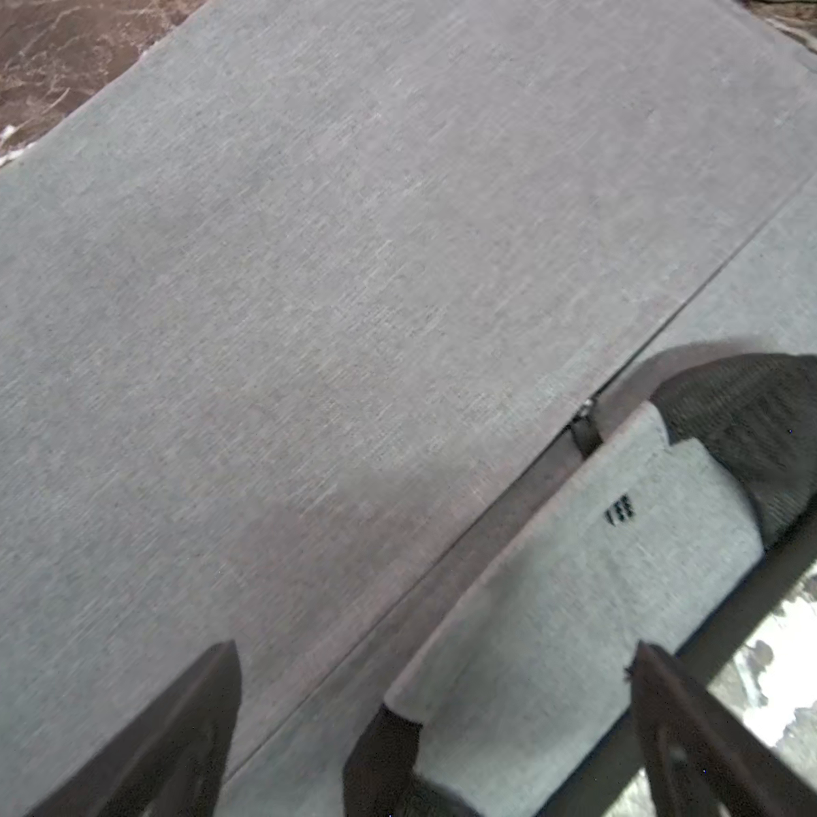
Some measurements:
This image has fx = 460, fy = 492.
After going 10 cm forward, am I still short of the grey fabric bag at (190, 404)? no
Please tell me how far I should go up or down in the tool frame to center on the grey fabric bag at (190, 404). up 2.0 cm
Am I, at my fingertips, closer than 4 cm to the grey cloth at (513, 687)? no
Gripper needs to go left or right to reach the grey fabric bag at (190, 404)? left
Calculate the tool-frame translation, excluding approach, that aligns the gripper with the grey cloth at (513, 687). right 2.3 cm, down 4.2 cm
